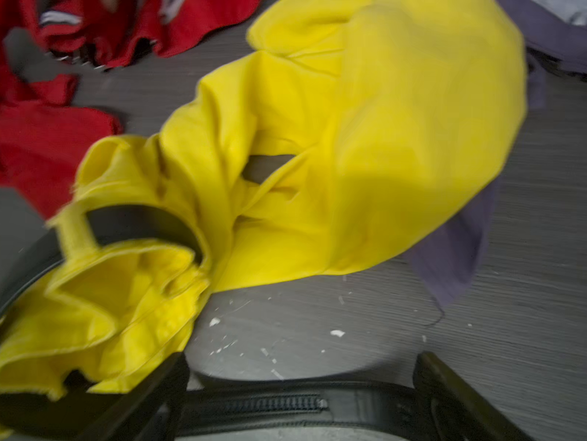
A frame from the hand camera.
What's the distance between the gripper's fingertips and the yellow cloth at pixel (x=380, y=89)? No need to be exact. 167 mm
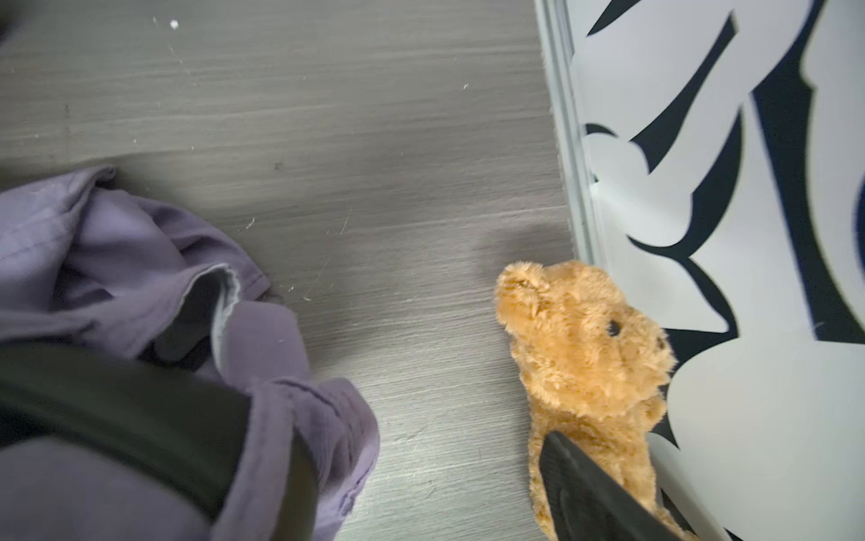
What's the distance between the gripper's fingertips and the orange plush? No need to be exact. 179 mm
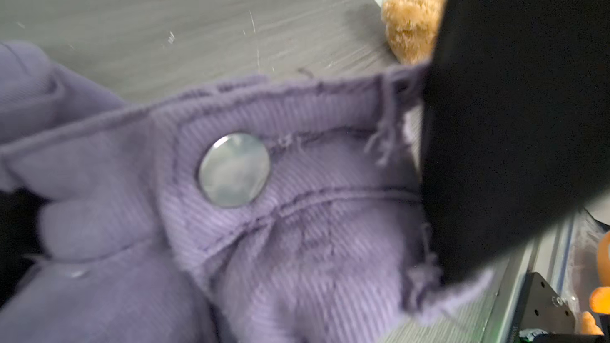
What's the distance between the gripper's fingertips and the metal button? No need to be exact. 61 mm
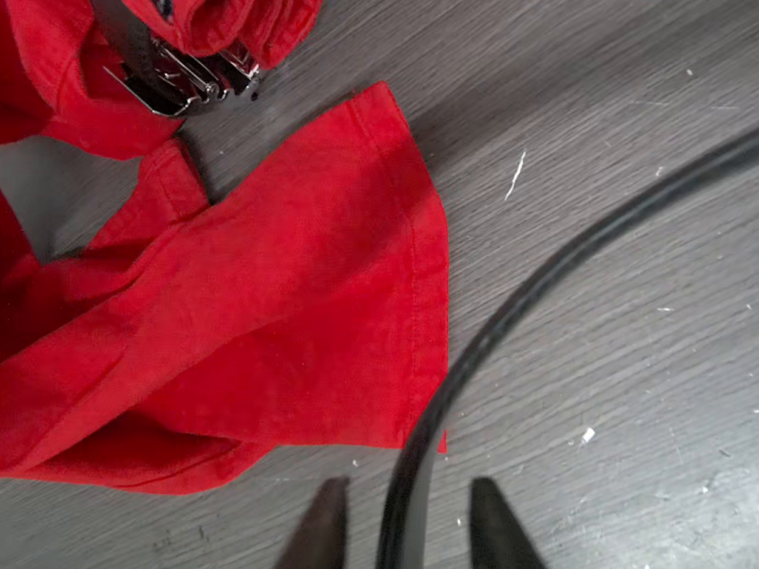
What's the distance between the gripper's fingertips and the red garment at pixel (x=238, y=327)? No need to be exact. 122 mm
